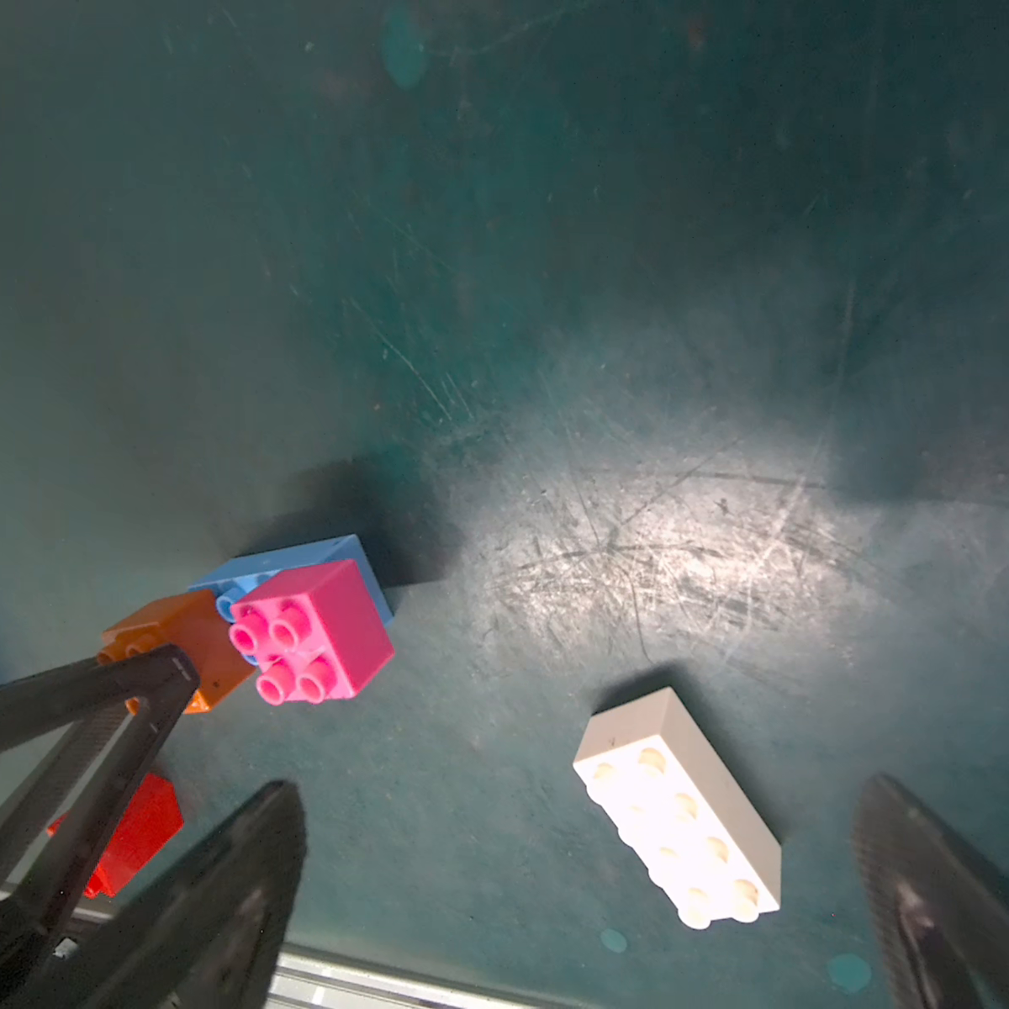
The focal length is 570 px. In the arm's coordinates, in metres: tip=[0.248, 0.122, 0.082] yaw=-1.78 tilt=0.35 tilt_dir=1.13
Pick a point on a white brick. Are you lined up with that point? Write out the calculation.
White brick: pixel (680, 812)
Spot straight below the gripper: (652, 589)
Error right in the picture ≈ 0.016 m
Error up in the picture ≈ -0.055 m
Picture right, in the arm's axes = (cos(yaw), sin(yaw)) = (cos(-1.78), sin(-1.78)) = (-0.208, -0.978)
Picture up, in the arm's axes = (-sin(yaw), cos(yaw)) = (0.978, -0.208)
Move = error right * picture right + error up * picture up = 0.016 * (-0.208, -0.978) + (-0.055) * (0.978, -0.208) = (-0.057, -0.004) m
Target = tip + move = (0.248, 0.122) + (-0.057, -0.004) = (0.191, 0.118) m
Distance to move = sqrt((-0.057)^2 + (-0.004)^2) = 0.057 m
Lined up (within 0.02 m)? 0.057 >= 0.02, so no
